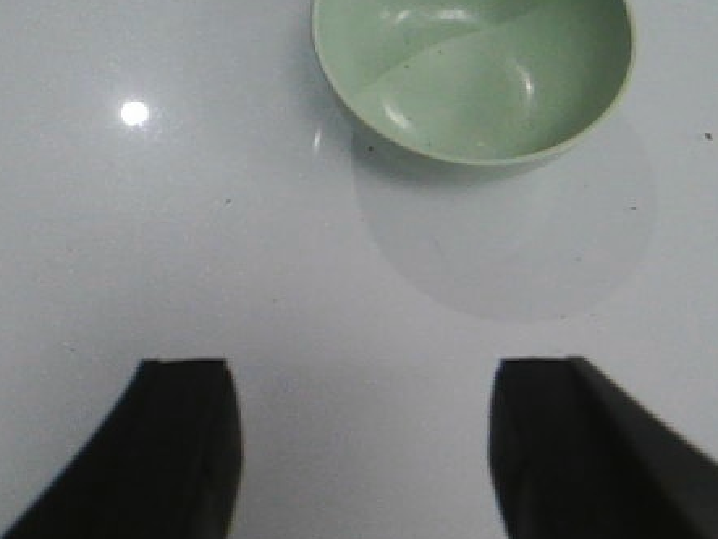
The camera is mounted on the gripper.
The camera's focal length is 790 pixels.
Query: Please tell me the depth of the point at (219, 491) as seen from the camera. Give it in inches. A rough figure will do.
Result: It's about 4 inches away.
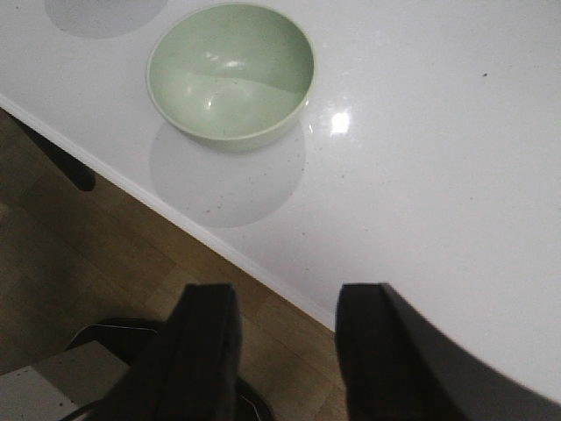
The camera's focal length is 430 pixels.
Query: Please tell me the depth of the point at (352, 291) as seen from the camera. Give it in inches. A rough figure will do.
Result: It's about 4 inches away.
